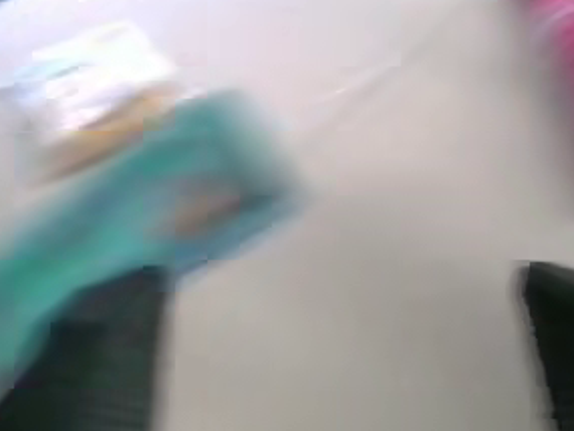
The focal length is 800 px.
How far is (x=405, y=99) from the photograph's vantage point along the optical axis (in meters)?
0.491

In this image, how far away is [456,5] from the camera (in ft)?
1.827

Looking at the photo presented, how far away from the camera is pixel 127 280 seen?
9.3 centimetres

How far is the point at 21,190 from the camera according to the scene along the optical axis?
1.595 feet

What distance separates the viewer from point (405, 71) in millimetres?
512

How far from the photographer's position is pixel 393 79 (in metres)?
0.509

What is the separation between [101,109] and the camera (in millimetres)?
500

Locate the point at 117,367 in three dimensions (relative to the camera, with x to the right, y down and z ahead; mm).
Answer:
(-17, 15, 77)

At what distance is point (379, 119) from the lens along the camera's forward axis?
0.481m

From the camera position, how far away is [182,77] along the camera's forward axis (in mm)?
545
